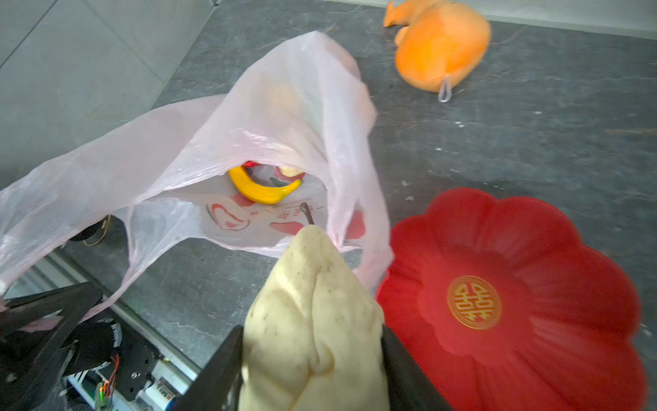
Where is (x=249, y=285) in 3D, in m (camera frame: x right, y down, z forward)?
(-0.103, 0.120, 0.370)

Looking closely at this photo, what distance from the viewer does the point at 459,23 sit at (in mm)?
310

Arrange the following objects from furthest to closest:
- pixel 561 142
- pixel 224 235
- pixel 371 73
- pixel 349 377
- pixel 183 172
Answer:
pixel 371 73 → pixel 561 142 → pixel 224 235 → pixel 183 172 → pixel 349 377

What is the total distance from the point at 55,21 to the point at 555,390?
91.2 cm

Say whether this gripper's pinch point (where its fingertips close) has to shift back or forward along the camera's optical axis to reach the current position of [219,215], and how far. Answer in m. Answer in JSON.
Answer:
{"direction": "forward", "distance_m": 0.188}

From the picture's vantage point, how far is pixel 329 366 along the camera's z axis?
0.242ft

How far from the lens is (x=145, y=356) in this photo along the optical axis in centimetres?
36.3

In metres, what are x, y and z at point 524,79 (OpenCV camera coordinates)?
(0.339, -0.189, 0.369)

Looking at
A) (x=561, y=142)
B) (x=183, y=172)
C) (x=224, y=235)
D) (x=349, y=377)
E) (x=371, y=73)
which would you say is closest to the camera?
(x=349, y=377)

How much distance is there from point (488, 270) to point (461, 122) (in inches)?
8.51

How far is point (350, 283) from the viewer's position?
9.0 cm

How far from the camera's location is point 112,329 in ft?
1.234

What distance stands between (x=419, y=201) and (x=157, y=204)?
340 millimetres

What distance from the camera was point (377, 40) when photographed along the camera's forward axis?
45.5 cm

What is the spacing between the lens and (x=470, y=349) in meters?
0.284

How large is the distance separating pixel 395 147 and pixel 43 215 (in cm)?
41.7

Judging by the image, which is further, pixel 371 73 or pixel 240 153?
pixel 371 73

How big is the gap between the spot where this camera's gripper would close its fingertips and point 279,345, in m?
0.022

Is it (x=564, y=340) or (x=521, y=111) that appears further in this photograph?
(x=521, y=111)

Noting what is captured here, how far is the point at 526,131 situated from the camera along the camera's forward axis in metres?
0.346

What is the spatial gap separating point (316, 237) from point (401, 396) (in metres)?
0.059

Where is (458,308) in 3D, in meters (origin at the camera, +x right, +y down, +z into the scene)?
(0.188, 0.125, 0.298)

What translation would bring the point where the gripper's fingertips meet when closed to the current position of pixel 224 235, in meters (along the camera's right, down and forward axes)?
(-0.102, -0.018, 0.171)

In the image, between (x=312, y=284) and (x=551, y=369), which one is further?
(x=551, y=369)

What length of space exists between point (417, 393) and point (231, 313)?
359 millimetres

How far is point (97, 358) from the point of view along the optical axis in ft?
1.157

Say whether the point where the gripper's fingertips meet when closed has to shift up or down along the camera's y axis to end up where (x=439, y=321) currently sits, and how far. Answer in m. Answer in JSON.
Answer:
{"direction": "down", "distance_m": 0.091}
